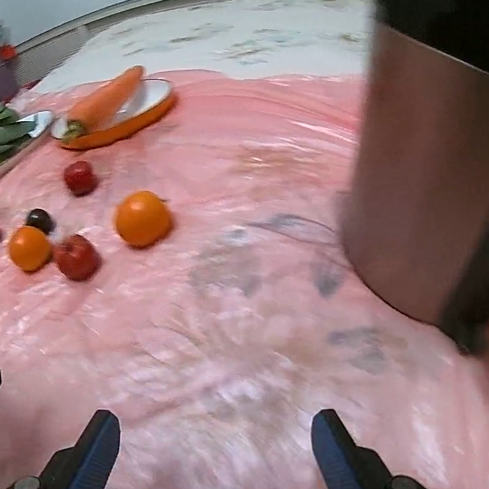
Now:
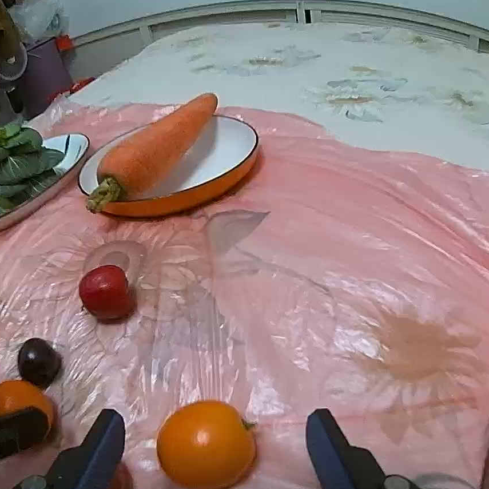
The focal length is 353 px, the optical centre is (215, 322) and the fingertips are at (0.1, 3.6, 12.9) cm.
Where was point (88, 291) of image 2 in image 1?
[70, 175]
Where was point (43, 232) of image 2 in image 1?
[32, 165]
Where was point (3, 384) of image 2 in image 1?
[18, 232]
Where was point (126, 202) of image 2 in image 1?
[87, 135]
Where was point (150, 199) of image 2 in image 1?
[103, 130]
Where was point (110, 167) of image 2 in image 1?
[74, 115]
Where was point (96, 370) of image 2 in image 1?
[77, 217]
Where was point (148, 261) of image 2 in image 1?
[105, 162]
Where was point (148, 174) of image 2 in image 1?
[101, 117]
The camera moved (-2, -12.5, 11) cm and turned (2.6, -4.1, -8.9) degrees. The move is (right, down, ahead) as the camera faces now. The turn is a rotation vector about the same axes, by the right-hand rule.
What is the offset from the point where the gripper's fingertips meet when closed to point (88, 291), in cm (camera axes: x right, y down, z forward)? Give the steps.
Match in image 1: (70, 175)
Lens distortion: too large to triangulate
Estimated depth ≈ 19.9 cm
Right of the camera ≈ -7.5 cm
Down from the camera ≈ -1.8 cm
From the fingertips = (right, down, depth) - fingertips = (-7.5, -1.8, 19.9) - (0.1, 3.6, 12.9) = (-7.6, -5.4, 7.0) cm
Would closing now pinch that exact spot? no
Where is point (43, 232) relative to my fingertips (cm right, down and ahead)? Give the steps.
Match in image 1: (32, 165)
Lens distortion: too large to triangulate
Estimated depth ≈ 27.3 cm
Right of the camera ≈ -14.8 cm
Down from the camera ≈ -7.8 cm
From the fingertips = (right, down, depth) - fingertips = (-14.8, -7.8, 27.3) - (0.1, 3.6, 12.9) = (-14.9, -11.4, 14.4) cm
Would closing now pinch that exact spot? no
